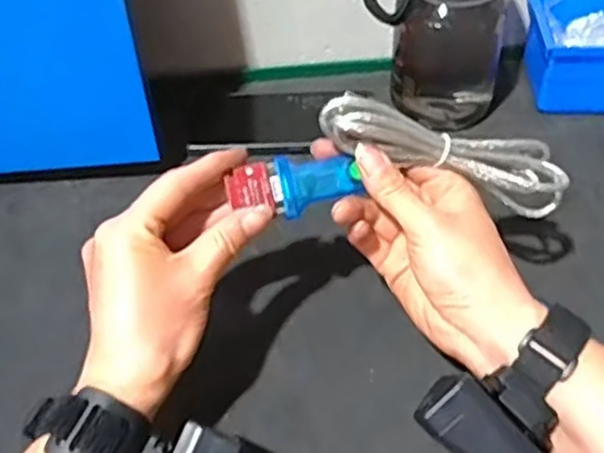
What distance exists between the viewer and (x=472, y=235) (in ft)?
1.230

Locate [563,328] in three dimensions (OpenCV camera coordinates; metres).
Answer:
(0.132, 0.052, 0.359)

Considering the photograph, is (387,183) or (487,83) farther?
(487,83)

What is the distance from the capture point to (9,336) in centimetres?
46.9

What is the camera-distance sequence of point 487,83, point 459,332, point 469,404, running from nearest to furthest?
point 469,404 < point 459,332 < point 487,83

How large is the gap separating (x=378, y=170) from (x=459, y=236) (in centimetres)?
5.7

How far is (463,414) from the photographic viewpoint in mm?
336

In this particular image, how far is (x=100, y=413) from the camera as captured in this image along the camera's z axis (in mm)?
331

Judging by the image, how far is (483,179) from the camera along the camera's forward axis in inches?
15.78

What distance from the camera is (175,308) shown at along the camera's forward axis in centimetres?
35.6

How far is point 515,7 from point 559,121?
0.399 ft

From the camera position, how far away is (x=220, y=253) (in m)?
0.375

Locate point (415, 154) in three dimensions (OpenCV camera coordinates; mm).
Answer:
(63, -40, 397)

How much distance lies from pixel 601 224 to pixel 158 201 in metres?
0.329

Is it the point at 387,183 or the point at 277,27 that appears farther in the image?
the point at 277,27

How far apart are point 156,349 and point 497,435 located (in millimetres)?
166

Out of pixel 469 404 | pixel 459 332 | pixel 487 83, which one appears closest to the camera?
pixel 469 404

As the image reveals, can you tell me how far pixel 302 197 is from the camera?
1.312 feet

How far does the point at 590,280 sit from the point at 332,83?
0.941 feet

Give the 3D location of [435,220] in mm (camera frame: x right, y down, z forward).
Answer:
(71, -3, 378)

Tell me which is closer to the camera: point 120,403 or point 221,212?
point 120,403

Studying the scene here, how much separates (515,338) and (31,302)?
32.0cm

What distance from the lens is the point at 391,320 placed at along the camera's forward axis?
460 mm
